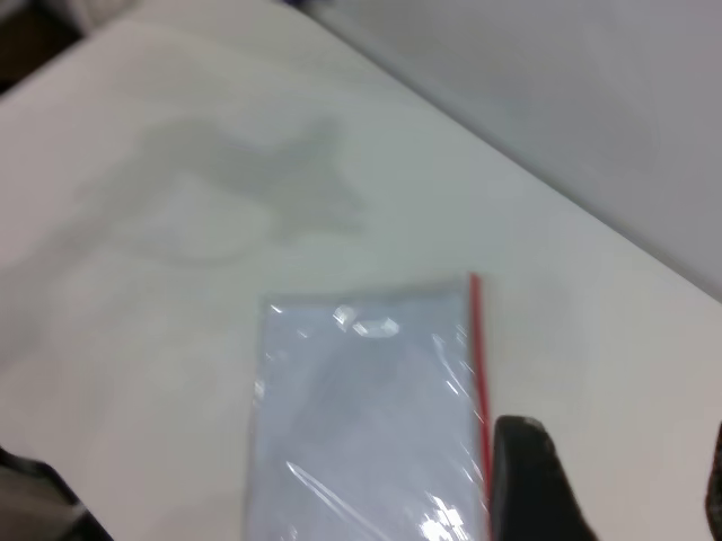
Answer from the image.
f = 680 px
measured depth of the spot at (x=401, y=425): 0.644 meters
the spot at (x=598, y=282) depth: 0.692 meters
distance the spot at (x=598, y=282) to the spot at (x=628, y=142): 0.140 meters
